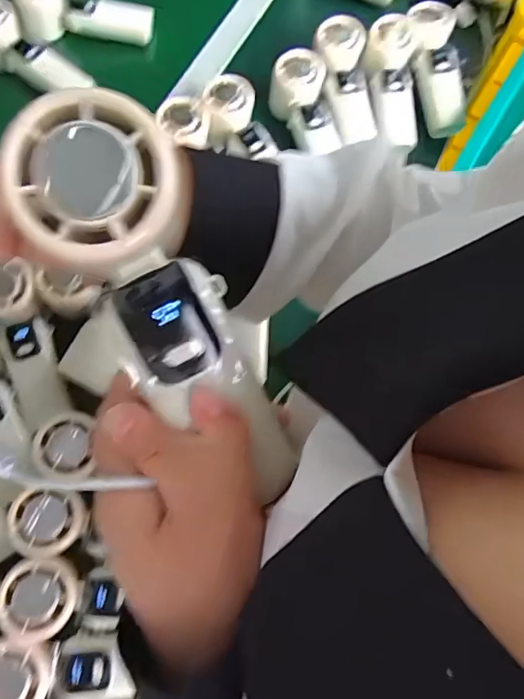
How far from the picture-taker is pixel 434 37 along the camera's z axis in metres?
0.61

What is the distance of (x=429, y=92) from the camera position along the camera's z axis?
61.2 cm

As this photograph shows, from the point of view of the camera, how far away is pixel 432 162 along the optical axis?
65.7 centimetres

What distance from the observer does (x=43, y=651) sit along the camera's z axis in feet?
1.14

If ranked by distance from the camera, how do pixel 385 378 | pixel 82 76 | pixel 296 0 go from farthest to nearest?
pixel 296 0 > pixel 82 76 > pixel 385 378

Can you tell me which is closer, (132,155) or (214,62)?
(132,155)

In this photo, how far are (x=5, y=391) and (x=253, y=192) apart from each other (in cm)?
32.3

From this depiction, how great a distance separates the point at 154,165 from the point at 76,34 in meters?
0.60

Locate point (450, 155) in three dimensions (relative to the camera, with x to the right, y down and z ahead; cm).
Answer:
(30.6, -31.8, 81.5)

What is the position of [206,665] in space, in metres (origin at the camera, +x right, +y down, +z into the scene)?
(-0.019, 0.107, 0.163)

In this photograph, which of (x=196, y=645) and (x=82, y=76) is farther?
(x=82, y=76)

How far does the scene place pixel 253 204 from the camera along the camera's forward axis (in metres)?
0.23

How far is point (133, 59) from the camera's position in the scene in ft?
2.19

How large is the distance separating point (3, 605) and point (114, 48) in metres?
0.66

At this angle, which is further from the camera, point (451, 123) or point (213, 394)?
point (451, 123)

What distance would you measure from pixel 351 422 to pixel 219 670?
0.09m

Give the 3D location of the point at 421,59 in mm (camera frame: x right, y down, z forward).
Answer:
(193, -355, 608)

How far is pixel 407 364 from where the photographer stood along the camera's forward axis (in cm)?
15.1

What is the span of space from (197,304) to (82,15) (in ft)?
2.01

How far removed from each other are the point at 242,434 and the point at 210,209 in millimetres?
108

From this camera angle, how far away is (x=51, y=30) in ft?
2.05

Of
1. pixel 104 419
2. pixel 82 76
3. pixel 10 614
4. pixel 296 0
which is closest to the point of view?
pixel 104 419

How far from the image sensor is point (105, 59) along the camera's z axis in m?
0.66
